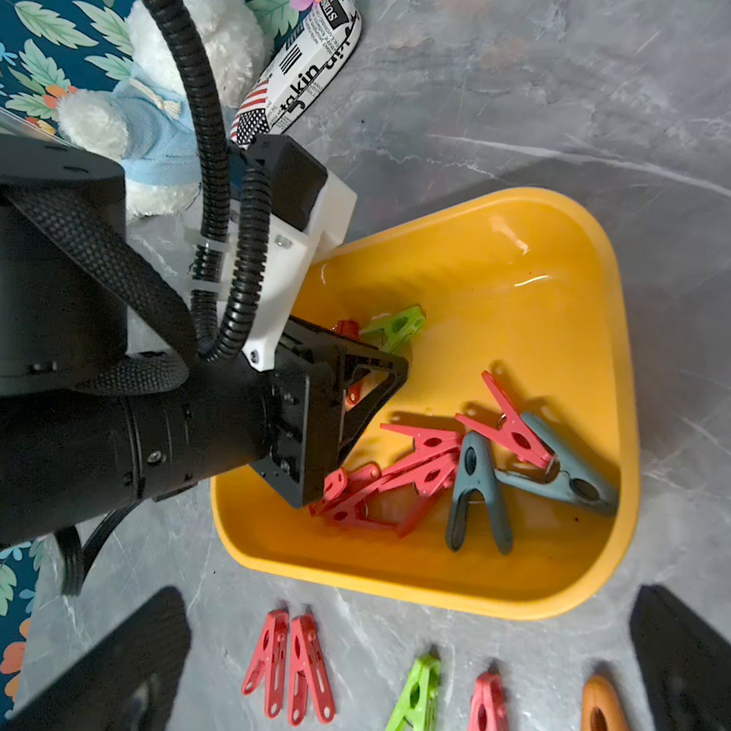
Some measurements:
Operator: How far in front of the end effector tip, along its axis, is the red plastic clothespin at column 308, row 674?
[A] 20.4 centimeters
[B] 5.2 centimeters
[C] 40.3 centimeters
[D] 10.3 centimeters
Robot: [D] 10.3 centimeters
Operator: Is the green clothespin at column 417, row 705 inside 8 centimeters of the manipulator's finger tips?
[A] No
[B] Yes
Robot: [A] No
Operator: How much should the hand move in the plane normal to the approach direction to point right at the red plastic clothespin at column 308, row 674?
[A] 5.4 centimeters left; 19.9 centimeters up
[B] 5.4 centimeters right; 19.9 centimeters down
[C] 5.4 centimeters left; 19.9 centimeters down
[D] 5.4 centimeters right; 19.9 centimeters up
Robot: [C] 5.4 centimeters left; 19.9 centimeters down
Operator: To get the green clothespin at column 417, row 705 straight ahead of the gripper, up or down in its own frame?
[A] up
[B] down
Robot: [B] down
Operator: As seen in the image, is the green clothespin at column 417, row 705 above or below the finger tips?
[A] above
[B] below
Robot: [B] below
